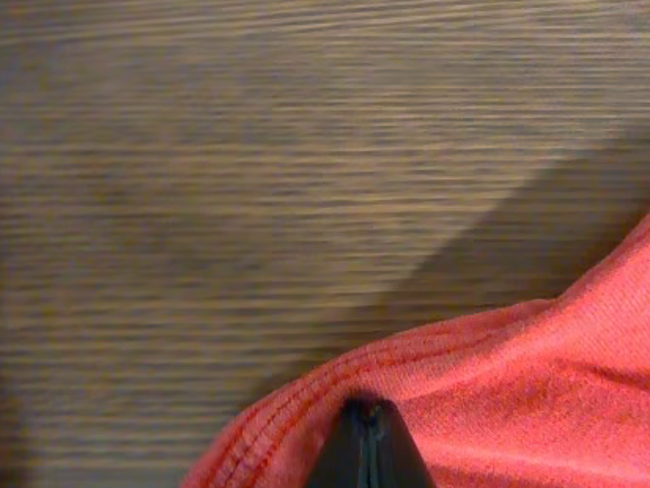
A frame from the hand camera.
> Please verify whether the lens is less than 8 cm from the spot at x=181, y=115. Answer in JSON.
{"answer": false}
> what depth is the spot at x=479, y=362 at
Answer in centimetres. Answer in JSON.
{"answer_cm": 9}
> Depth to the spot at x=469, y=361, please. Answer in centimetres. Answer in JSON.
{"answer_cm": 9}
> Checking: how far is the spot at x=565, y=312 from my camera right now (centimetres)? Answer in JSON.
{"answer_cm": 9}
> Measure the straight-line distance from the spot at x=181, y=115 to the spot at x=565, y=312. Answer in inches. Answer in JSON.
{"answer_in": 3}
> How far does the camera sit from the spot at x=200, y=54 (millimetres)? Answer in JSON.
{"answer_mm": 112}
